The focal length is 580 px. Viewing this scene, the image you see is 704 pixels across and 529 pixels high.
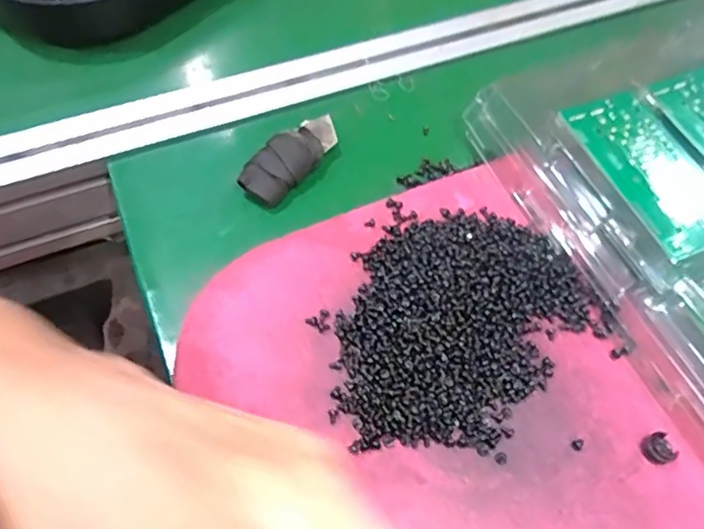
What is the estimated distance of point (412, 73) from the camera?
41.8cm

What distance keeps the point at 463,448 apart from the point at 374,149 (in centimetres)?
19.3

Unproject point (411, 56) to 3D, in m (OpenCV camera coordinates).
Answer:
(0.044, -0.153, 0.426)

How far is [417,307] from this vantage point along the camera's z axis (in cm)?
30.4

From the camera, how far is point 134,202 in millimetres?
343

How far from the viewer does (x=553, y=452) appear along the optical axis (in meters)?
0.28

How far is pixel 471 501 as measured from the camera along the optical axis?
273 mm

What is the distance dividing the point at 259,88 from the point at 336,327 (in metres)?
0.19

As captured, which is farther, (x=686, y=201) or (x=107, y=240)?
(x=107, y=240)

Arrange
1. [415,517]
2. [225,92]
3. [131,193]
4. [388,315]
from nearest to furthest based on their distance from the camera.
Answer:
[415,517] → [388,315] → [131,193] → [225,92]

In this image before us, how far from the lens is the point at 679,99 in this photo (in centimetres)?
35.3

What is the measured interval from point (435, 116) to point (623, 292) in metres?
0.17

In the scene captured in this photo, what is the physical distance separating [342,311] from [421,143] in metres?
0.14

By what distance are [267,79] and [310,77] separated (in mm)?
30

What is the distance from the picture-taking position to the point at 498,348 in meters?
0.30

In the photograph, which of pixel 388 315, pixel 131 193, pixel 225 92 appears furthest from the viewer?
pixel 225 92

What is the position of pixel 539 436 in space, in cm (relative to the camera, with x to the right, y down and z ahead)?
(9.4, 8.6, 28.8)

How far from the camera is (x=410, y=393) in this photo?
29.0 cm

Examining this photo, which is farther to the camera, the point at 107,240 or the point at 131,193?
the point at 107,240

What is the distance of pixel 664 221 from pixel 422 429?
168 mm

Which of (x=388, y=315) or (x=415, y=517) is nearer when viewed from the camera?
(x=415, y=517)

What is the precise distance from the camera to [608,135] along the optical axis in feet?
1.08

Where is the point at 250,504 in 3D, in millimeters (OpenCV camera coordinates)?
(-23, 55, 132)
